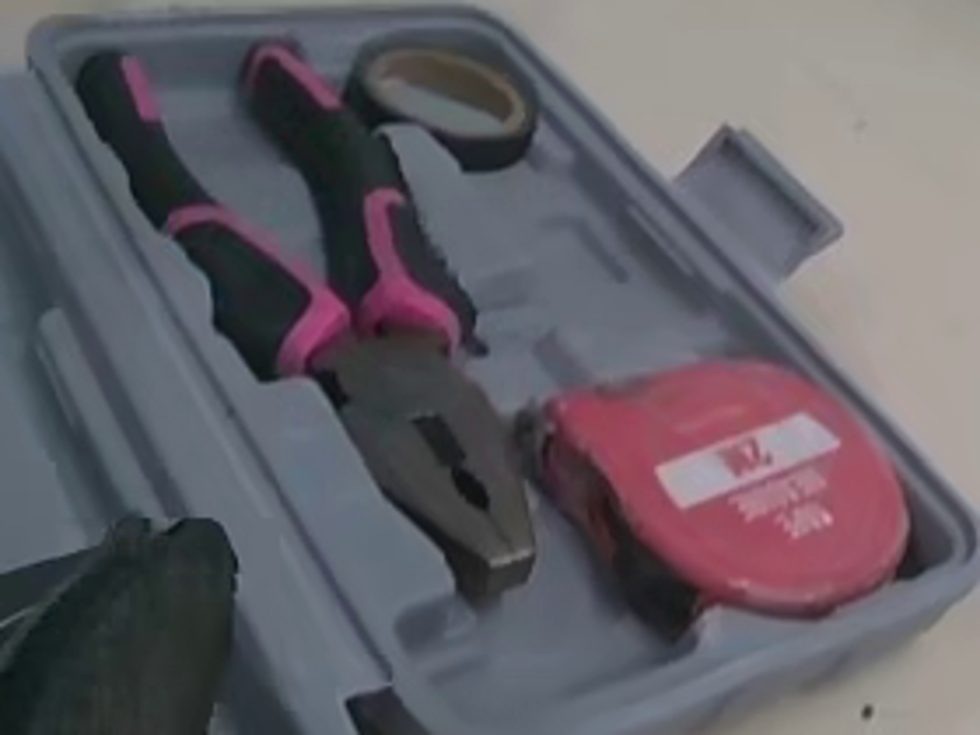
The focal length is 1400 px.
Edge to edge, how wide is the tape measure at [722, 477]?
~59 mm
